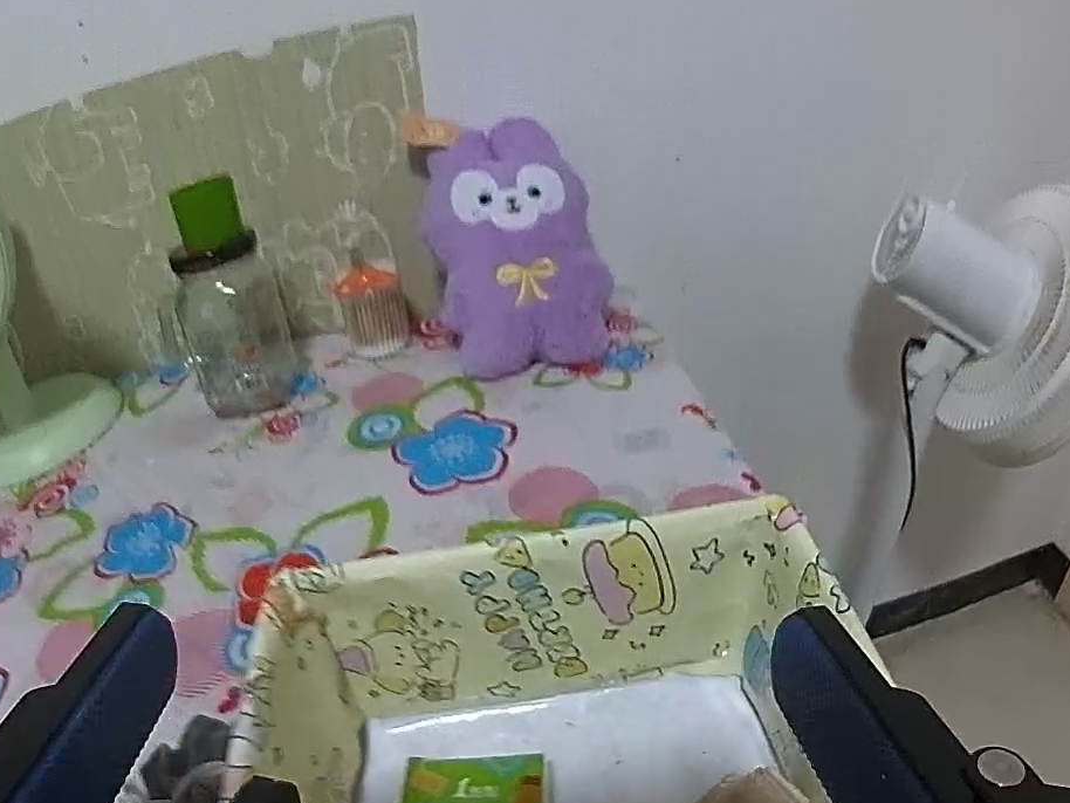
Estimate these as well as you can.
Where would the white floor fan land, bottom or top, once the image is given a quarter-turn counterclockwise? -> top
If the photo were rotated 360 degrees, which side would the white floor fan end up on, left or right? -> right
